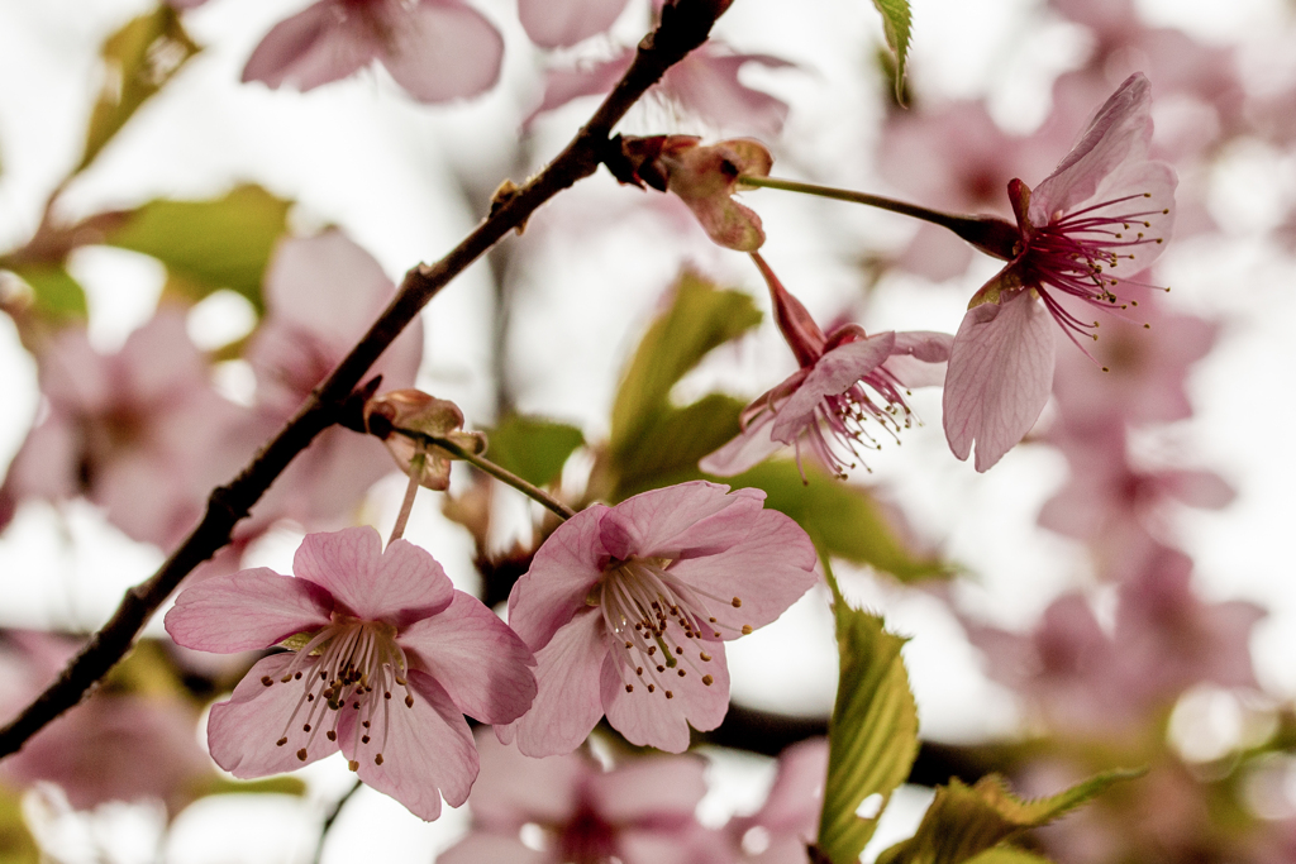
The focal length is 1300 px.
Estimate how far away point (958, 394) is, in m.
0.100
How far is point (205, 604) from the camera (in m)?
0.096
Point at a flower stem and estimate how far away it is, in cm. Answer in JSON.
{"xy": [961, 225], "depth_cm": 10.8}
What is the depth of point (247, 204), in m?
0.165
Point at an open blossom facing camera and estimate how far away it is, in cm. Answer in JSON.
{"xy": [1057, 272], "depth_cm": 11.2}
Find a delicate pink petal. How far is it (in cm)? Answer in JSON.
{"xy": [997, 377], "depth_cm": 10.2}
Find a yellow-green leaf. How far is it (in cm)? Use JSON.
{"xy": [209, 239], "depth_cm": 16.7}
